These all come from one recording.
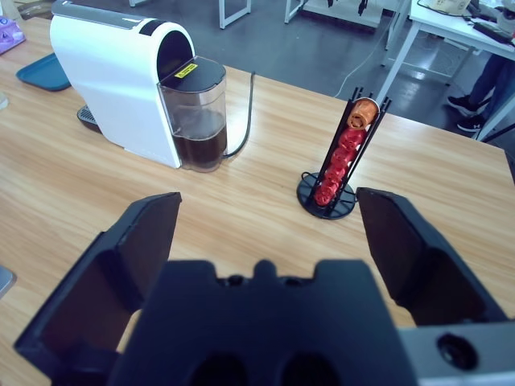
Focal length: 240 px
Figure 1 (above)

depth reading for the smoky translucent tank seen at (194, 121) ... 365 mm.
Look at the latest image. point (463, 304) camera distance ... 61 mm.
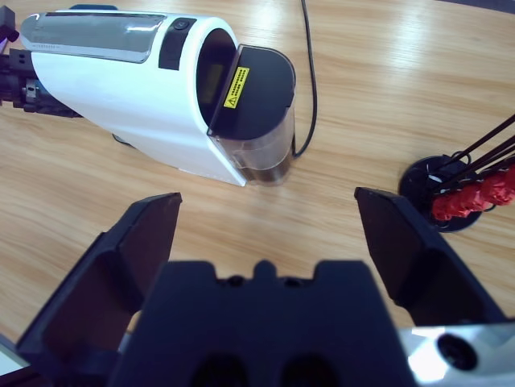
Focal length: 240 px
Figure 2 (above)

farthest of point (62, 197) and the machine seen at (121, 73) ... Point (62, 197).
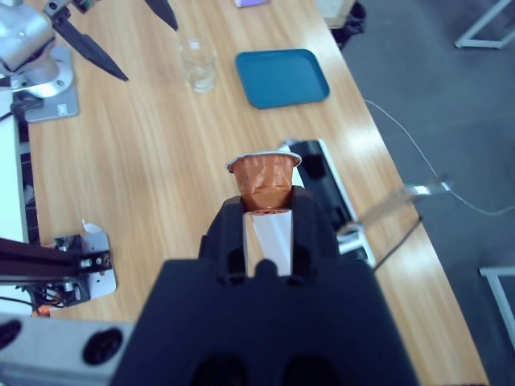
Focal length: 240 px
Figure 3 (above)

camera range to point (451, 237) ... 1554 mm.
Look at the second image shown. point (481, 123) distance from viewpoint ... 353 mm.
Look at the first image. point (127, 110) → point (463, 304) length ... 459 mm.
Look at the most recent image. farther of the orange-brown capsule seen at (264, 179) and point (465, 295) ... Point (465, 295).
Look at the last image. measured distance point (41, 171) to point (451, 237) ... 2005 mm.
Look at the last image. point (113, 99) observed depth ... 518 mm.
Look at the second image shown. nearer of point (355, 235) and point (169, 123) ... Point (169, 123).
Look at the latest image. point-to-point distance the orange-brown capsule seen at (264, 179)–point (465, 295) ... 1922 mm.
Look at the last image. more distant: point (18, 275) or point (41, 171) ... Point (41, 171).
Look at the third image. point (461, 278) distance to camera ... 1484 mm.
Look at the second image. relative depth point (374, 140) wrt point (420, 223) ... 293 mm.
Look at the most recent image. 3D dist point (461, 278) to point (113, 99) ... 1969 mm.
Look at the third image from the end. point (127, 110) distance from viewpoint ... 385 mm.
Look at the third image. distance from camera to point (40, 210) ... 427 mm.
